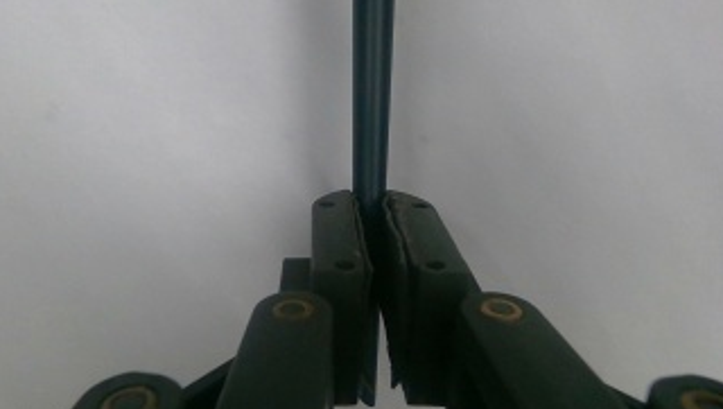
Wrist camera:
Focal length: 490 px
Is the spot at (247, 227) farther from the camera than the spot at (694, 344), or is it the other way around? the spot at (694, 344)
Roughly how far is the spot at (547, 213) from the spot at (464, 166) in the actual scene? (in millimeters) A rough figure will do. 26mm
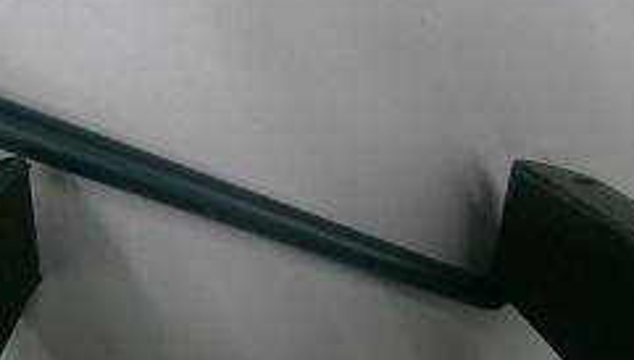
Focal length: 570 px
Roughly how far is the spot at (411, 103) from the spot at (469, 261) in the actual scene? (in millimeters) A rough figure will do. 30mm
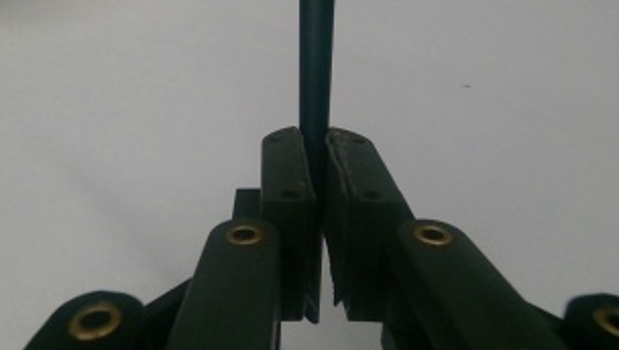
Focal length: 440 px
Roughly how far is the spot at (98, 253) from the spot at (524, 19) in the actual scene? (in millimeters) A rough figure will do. 256mm
